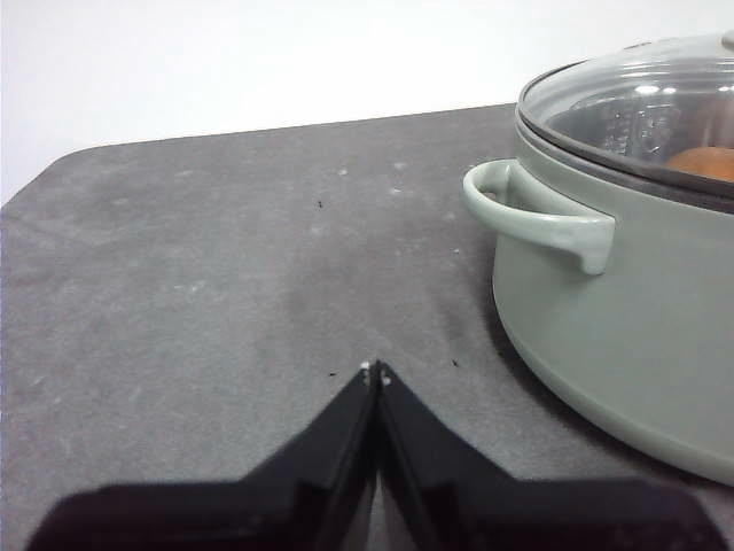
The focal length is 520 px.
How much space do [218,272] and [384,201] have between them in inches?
7.05

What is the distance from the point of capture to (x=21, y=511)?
0.810ft

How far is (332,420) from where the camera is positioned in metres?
0.098

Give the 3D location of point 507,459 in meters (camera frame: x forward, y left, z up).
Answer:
(0.253, -0.064, -0.089)

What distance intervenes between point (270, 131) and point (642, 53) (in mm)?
517

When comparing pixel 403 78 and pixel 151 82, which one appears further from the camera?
pixel 403 78

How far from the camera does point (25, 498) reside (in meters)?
0.253

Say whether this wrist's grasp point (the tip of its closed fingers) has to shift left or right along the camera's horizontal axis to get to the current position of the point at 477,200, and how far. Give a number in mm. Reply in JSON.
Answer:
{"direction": "right", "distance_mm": 42}

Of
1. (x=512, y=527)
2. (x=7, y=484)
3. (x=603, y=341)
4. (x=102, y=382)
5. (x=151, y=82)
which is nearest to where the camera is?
(x=512, y=527)

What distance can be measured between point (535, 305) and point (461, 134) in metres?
0.459

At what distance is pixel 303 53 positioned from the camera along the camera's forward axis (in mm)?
696

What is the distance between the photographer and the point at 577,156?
0.676 ft

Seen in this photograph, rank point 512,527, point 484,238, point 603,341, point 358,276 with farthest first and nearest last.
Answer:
point 484,238
point 358,276
point 603,341
point 512,527

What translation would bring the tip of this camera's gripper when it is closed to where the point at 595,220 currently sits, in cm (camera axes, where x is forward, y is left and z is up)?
(6.0, -8.1, 4.7)

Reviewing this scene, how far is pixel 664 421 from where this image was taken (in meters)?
0.212

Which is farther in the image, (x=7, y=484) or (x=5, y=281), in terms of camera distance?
(x=5, y=281)

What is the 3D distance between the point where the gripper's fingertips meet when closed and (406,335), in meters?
0.205

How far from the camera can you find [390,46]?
2.332ft

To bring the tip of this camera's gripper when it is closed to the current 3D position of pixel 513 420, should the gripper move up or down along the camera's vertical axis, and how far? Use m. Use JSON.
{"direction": "down", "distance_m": 0.049}

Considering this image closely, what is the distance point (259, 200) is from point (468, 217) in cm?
21.3

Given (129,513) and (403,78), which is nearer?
(129,513)

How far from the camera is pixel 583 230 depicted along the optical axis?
19.4 cm

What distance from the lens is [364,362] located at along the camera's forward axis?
31.8cm

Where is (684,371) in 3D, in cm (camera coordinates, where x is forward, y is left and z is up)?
(19.7, -11.6, -3.6)

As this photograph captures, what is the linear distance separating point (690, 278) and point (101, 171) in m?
0.646

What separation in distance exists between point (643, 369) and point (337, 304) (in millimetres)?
210

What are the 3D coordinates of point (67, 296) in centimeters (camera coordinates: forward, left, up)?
(39.9, 23.5, -1.5)
